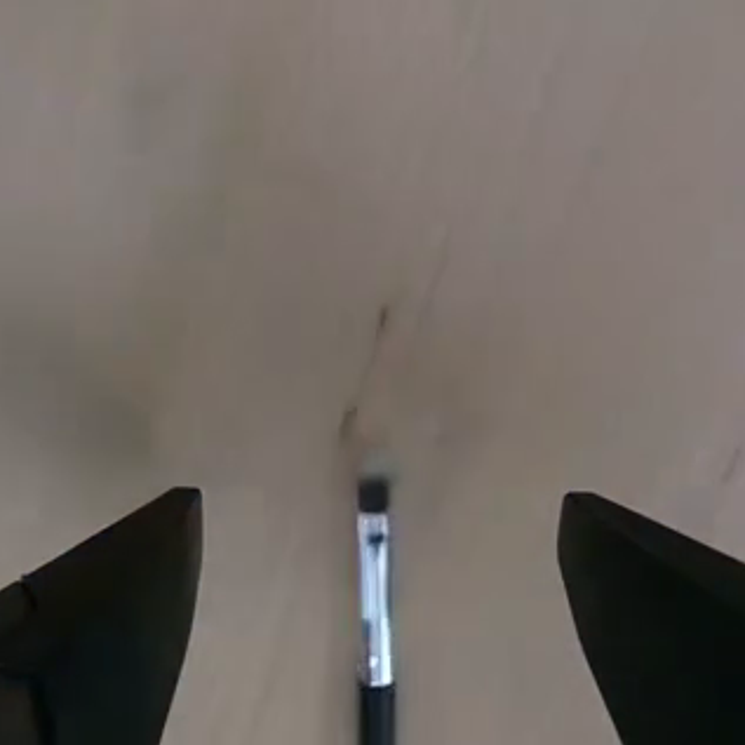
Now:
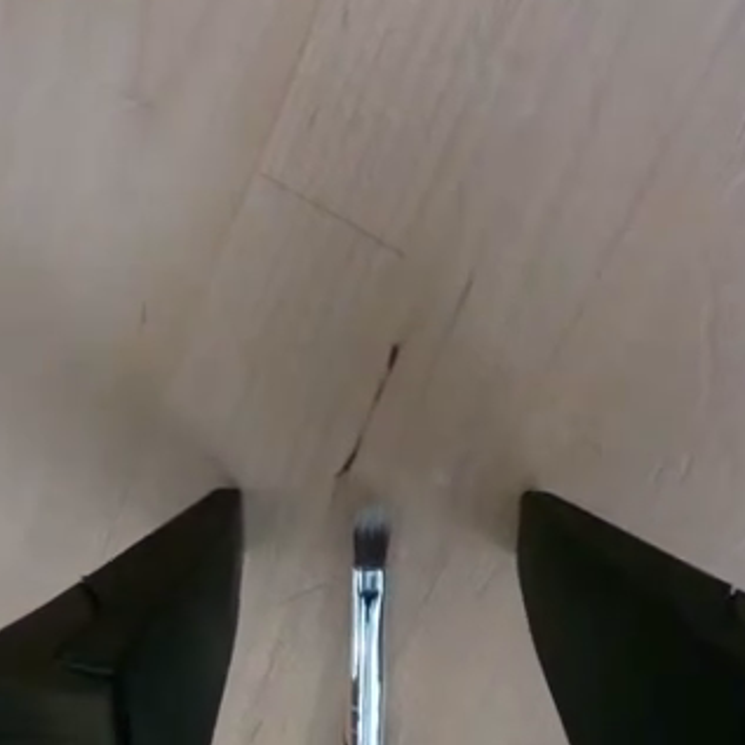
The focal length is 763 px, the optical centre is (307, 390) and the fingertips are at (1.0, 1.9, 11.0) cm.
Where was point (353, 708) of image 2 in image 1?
[365, 646]
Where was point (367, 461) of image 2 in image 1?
[367, 414]
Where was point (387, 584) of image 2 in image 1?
[392, 528]
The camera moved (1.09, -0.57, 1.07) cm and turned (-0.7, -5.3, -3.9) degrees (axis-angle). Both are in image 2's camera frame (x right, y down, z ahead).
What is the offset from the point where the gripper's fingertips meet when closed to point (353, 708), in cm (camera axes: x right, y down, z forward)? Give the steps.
In image 1: (365, 646)
Lens distortion: small
Without the rotation = (365, 646) rotated by (0.7, 5.3, 3.9) degrees = (419, 644)
Parallax in x = 419 - 353 = 66 px
Pixels from centre = 419 - 307 = 112 px
Depth = (focal length × move right - pixels from centre × move ahead) / parallax = (763 × 1.09 - 112 × 1.07) / 66 = (831.67 - 119.84) / 66 = 711.83 / 66 = 10.8 cm
Right of the camera = (x - centre x) × depth / focal length = (353 - 307) × 10.8 / 763 = 0.7 cm
Down from the camera = (y - centre y) × depth / focal length = (708 - 390) × 10.8 / 763 = 4.5 cm
Offset = (right, down, depth) - fingertips = (0.7, 4.5, 10.8) - (1.0, 1.9, 11.0) = (-0.3, 2.6, -0.2) cm
Between the fingers? no
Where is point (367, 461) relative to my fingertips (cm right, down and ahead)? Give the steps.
In image 1: (367, 414)
Lens distortion: small
Without the rotation = (367, 414) rotated by (0.7, 5.3, 3.9) degrees = (437, 411)
Parallax in x = 437 - 367 = 70 px
Pixels from centre = 437 - 307 = 130 px
Depth = (focal length × move right - pixels from centre × move ahead) / parallax = (763 × 1.09 - 130 × 1.07) / 70 = (831.67 - 139.1) / 70 = 692.57 / 70 = 9.9 cm
Right of the camera = (x - centre x) × depth / focal length = (367 - 307) × 9.9 / 763 = 0.8 cm
Down from the camera = (y - centre y) × depth / focal length = (461 - 390) × 9.9 / 763 = 0.9 cm
Offset = (right, down, depth) - fingertips = (0.8, 0.9, 9.9) - (1.0, 1.9, 11.0) = (-0.2, -1.0, -1.1) cm
Between the fingers? maybe
